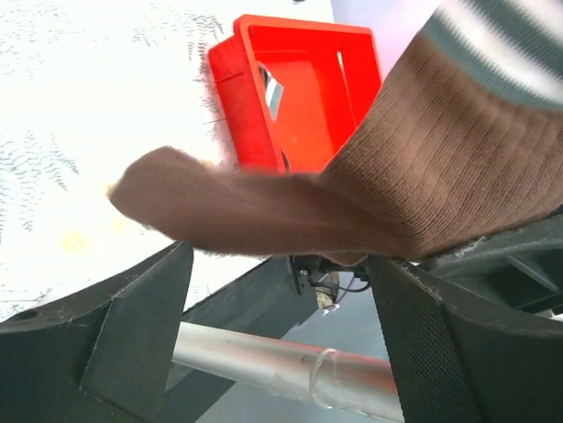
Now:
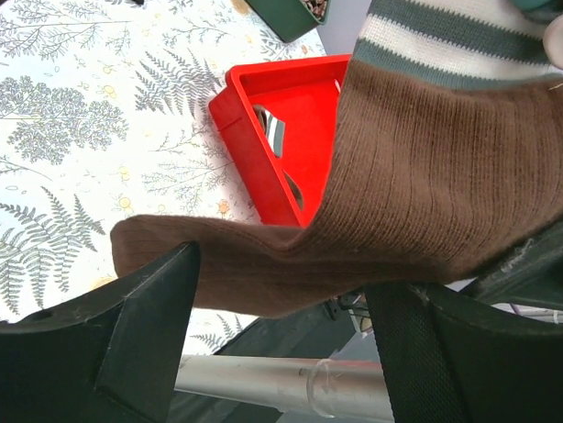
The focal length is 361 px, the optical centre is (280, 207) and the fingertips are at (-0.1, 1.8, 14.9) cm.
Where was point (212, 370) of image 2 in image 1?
[197, 342]
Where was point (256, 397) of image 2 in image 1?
[245, 377]
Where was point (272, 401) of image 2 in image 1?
[265, 383]
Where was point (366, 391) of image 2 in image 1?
[378, 391]
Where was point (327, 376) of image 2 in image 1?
[335, 368]
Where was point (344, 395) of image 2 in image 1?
[353, 390]
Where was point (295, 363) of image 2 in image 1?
[294, 349]
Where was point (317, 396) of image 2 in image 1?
[321, 387]
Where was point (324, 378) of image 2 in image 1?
[330, 369]
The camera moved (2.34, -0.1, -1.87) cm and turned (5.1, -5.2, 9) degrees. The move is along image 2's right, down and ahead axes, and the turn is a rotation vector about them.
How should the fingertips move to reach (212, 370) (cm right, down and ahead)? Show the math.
Match in image 1: (197, 342)
Lens distortion: small
With the camera's turn undone = (197, 342) rotated by (-5.1, 5.2, -9) degrees = (253, 387)
Shift in x = 253 − 212 = 41 px
Pixels from centre = 253 − 280 = -27 px
Depth = (focal length × move right − pixels from centre × move ahead) / shift = (361 × 2.34 − (-27) × (-1.87)) / 41 = (844.74 − 50.49) / 41 = 794.25 / 41 = 19.4 cm
Right of the camera = (x − centre x) × depth / focal length = (212 − 280) × 19.4 / 361 = -3.7 cm
Down from the camera = (y − centre y) × depth / focal length = (370 − 207) × 19.4 / 361 = 8.8 cm
From the fingertips = (right, down, depth) − fingertips = (-3.7, 8.8, 19.4) − (-0.1, 1.8, 14.9) = (-3.6, 7.0, 4.5) cm
Between the fingers? no
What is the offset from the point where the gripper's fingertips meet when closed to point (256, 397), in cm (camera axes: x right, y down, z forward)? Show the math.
Match in image 1: (245, 377)
Lens distortion: small
With the camera's turn undone = (245, 377) rotated by (-5.1, 5.2, -9) degrees = (308, 419)
Shift in x = 308 − 256 = 52 px
Pixels from centre = 308 − 280 = 28 px
Depth = (focal length × move right − pixels from centre × move ahead) / shift = (361 × 2.34 − 28 × (-1.87)) / 52 = (844.74 − (-52.36)) / 52 = 897.1 / 52 = 17.3 cm
Right of the camera ≈ -1.2 cm
Down from the camera ≈ 9.3 cm
From the fingertips = (right, down, depth) − fingertips = (-1.2, 9.3, 17.3) − (-0.1, 1.8, 14.9) = (-1.1, 7.5, 2.4) cm
Between the fingers? no
